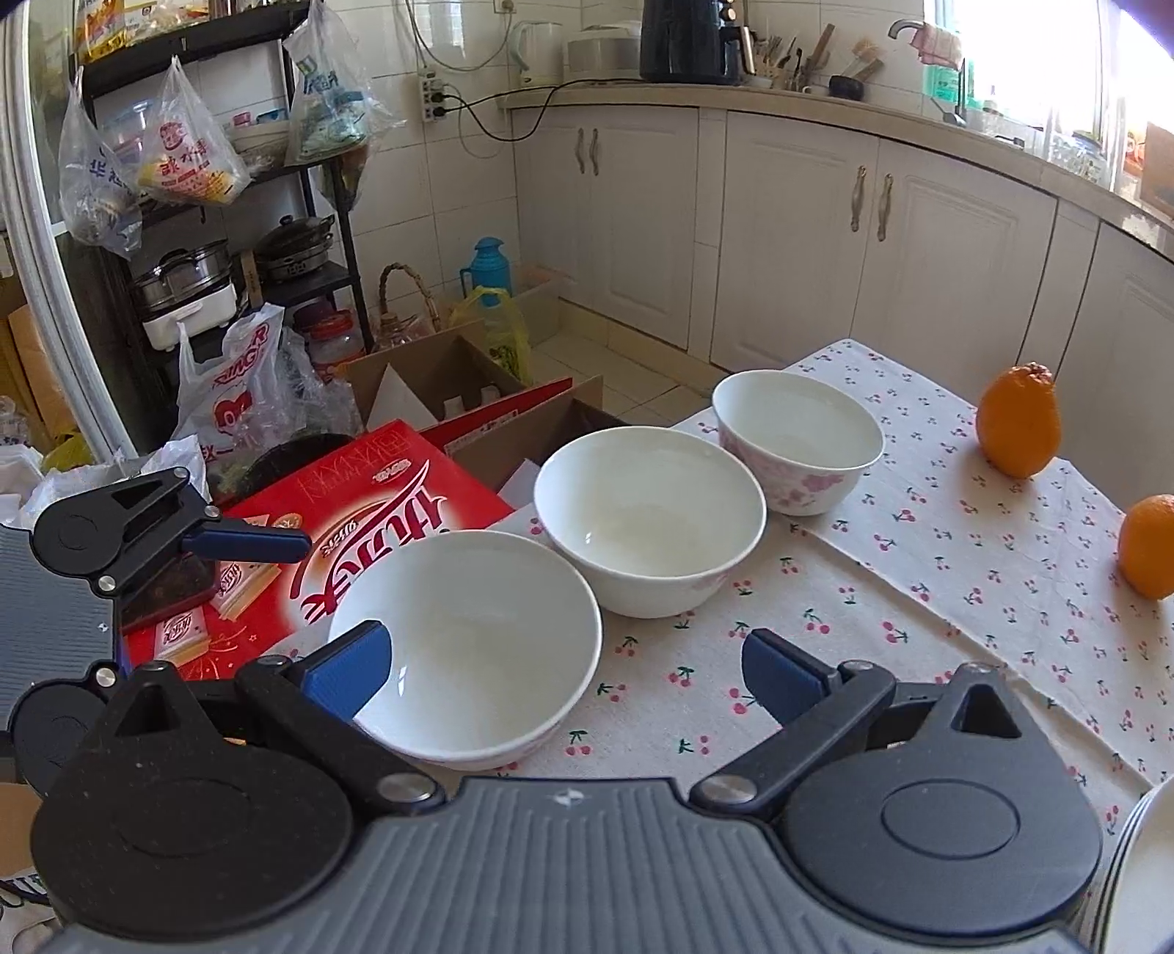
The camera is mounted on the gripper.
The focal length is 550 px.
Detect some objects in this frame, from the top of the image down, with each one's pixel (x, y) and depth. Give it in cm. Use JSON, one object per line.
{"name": "white electric kettle", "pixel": [536, 48], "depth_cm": 124.9}
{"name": "white plastic bag", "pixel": [334, 109], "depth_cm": 83.4}
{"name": "white plastic bag", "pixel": [188, 156], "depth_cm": 70.6}
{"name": "metal cooking pot", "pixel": [292, 236], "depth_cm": 114.2}
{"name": "blue thermos", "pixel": [489, 268], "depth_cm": 153.9}
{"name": "metal cooking pot", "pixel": [180, 276], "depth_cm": 88.7}
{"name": "black metal shelf", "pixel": [332, 277], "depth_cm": 119.6}
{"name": "brown cardboard box", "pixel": [441, 366], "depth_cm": 104.8}
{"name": "white plastic bag", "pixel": [215, 395], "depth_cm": 96.2}
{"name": "orange fruit", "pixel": [1018, 420], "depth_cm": 31.3}
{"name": "brown cardboard box", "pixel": [534, 435], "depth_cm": 80.9}
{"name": "white bowl", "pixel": [807, 442], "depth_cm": 34.5}
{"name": "red cardboard box", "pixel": [389, 489], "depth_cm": 56.5}
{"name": "white bowl", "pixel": [655, 520], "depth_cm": 30.8}
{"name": "white bowl", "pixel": [495, 636], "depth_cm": 24.3}

